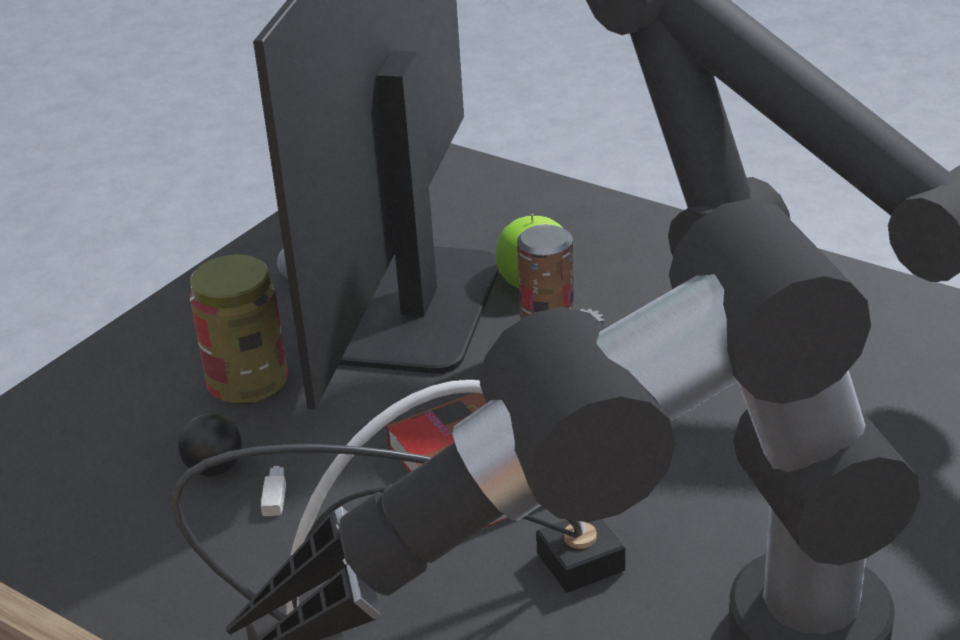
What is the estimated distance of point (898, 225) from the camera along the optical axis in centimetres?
135.7

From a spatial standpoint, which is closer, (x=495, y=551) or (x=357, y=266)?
(x=495, y=551)

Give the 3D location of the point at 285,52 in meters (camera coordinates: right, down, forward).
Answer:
(-0.151, -0.208, 1.195)

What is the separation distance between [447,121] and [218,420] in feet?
1.63

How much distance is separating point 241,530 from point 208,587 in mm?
72

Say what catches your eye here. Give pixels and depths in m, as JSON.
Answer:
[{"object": "monitor", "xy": [368, 183], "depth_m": 1.440}, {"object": "ball", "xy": [209, 442], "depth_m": 1.366}]

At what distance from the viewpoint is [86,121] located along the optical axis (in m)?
4.11

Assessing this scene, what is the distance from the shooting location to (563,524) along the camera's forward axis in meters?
1.28

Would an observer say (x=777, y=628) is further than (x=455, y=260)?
No

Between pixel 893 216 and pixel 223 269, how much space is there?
0.62m

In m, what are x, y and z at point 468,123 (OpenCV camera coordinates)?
(-0.030, -0.508, 3.978)

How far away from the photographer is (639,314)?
3.224ft

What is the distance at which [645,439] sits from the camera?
3.088 ft

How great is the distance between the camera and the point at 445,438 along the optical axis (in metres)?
1.39

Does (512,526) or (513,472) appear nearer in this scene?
(513,472)

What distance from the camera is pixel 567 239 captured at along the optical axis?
4.765 feet

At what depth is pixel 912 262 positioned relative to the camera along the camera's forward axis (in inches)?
53.67

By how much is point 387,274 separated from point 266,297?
0.763 ft
